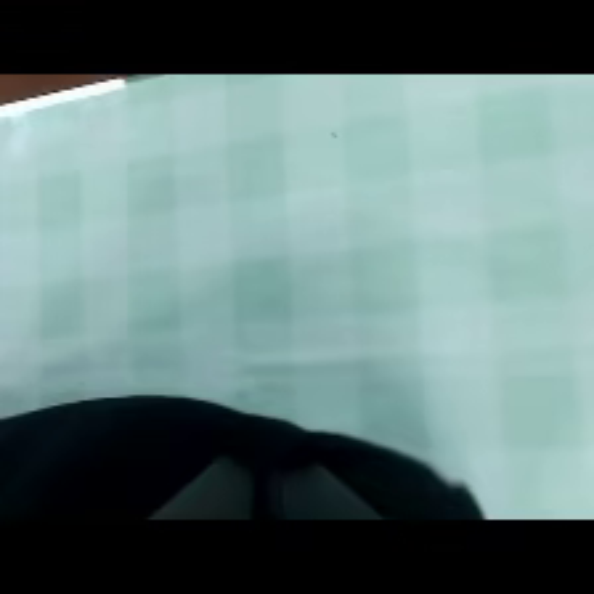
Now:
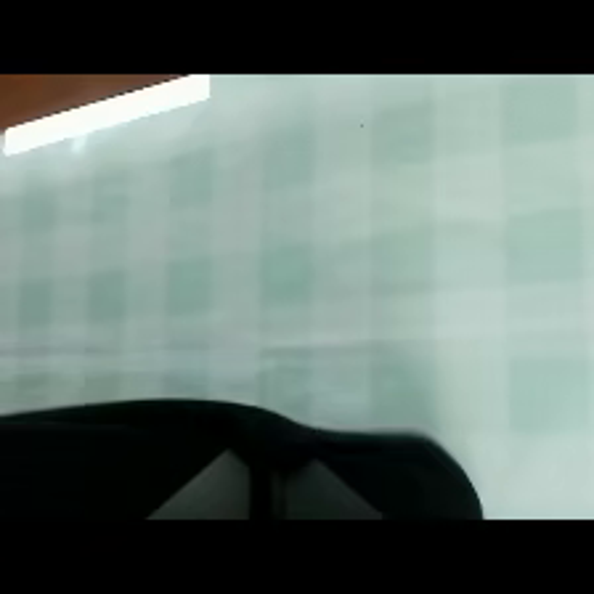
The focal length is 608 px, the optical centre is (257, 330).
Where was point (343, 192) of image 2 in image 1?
[318, 203]
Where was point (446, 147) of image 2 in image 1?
[421, 161]
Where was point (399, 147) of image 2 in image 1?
[374, 160]
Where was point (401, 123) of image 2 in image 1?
[376, 136]
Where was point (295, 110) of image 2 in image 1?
[266, 118]
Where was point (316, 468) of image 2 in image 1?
on the gripper
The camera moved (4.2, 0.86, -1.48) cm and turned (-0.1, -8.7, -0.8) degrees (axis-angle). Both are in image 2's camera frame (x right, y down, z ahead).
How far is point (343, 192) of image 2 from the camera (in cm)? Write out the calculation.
Match in image 1: (318, 203)
Lens distortion: small
With the camera's turn undone = (318, 203) rotated by (0.1, 8.7, 0.8) degrees = (415, 200)
Disparity in x = 415 - 343 = 72 px
Pixels from centre = 415 - 257 = 158 px
Depth = (focal length × move right - pixels from centre × move ahead) / disparity = (608 × 4.2 - 158 × (-1.48)) / 72 = (2553.6 - (-233.84)) / 72 = 2787.44 / 72 = 38.7 cm
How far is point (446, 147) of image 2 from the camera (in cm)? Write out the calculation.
Match in image 1: (421, 161)
Lens distortion: small
With the camera's turn undone = (421, 161) rotated by (0.1, 8.7, 0.8) degrees = (528, 154)
Disparity in x = 528 - 446 = 82 px
Pixels from centre = 528 - 257 = 271 px
Depth = (focal length × move right - pixels from centre × move ahead) / disparity = (608 × 4.2 - 271 × (-1.48)) / 82 = (2553.6 - (-401.08)) / 82 = 2954.68 / 82 = 36.0 cm
